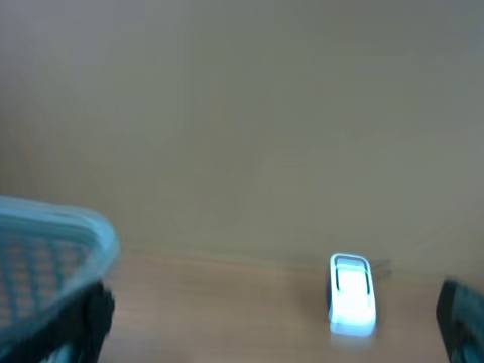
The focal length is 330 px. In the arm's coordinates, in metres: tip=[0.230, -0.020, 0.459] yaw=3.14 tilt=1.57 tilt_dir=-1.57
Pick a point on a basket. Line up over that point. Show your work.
Basket: pixel (35, 248)
Spot straight below the gripper: below the image
Gap right in the image: about -0.271 m
Gap up in the image: about 0.264 m
Image right, in the arm's axes = (cos(yaw), sin(yaw)) = (cos(3.14), sin(3.14)) = (-1.000, 0.002)
Image up, in the arm's axes = (-sin(yaw), cos(yaw)) = (-0.002, -1.000)
Move = gap right * image right + gap up * image up = -0.271 * (-1.000, 0.002) + 0.264 * (-0.002, -1.000) = (0.270, -0.265) m
Target = tip + move = (0.230, -0.020) + (0.270, -0.265) = (0.500, -0.285) m
Distance to move = sqrt(0.270^2 + (-0.265)^2) = 0.378 m
Lined up to begin with (within 0.02 m)? 0.378 >= 0.02, so no
